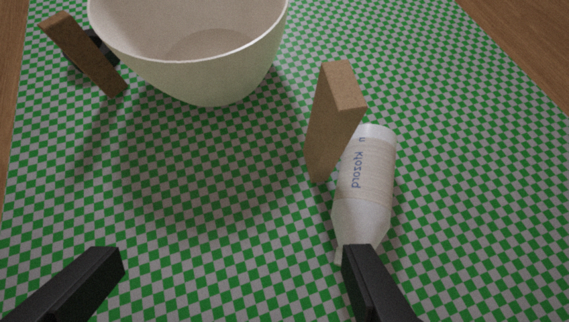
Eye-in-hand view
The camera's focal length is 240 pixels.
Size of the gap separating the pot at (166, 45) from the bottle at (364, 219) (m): 0.106
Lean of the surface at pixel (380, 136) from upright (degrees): 85
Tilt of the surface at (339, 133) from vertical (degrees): 0
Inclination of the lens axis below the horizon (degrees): 66
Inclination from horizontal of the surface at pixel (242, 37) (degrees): 1
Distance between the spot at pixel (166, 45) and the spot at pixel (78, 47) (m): 0.100
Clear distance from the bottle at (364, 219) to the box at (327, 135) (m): 0.006
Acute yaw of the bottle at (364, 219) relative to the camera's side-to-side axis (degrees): 75
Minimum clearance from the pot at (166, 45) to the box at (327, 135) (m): 0.072
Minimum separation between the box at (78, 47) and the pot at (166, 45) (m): 0.015
